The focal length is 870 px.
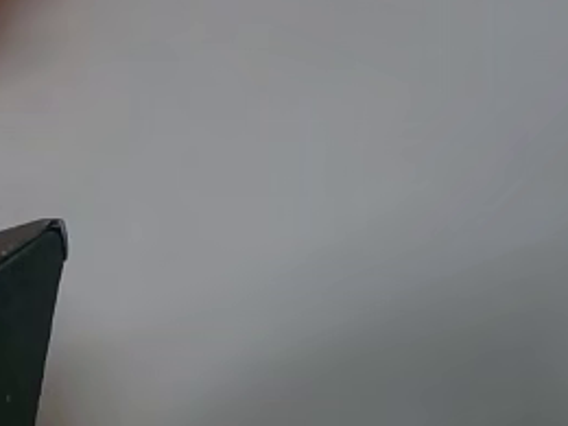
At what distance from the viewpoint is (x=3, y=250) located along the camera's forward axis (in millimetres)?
84

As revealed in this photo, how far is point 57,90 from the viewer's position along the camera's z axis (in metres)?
0.19

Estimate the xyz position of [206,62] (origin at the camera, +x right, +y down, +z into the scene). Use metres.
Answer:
(-0.017, -0.033, 0.191)

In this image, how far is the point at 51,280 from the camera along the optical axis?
96 mm

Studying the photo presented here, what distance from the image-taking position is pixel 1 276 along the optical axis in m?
0.08

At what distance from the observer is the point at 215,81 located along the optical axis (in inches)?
7.44

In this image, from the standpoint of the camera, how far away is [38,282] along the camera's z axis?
9.1 centimetres

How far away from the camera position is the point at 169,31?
19.5cm

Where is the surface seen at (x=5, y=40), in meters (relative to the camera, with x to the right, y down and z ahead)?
(-0.064, -0.040, 0.196)

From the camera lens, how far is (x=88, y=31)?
196mm

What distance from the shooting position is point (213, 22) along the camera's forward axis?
196 mm
